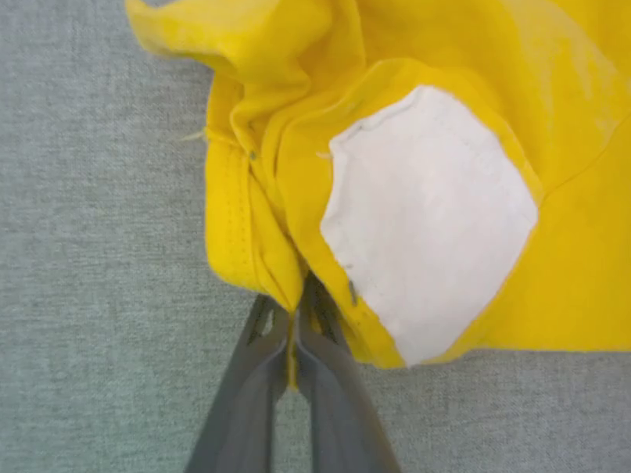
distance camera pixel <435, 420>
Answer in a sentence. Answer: The range from the camera to pixel <435, 420> is 12.3 centimeters.
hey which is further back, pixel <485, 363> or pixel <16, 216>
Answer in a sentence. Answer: Seen from the camera, of pixel <485, 363> and pixel <16, 216> the further one is pixel <485, 363>.
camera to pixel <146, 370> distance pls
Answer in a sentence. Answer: Looking through the camera, pixel <146, 370> is about 10.6 centimeters away.
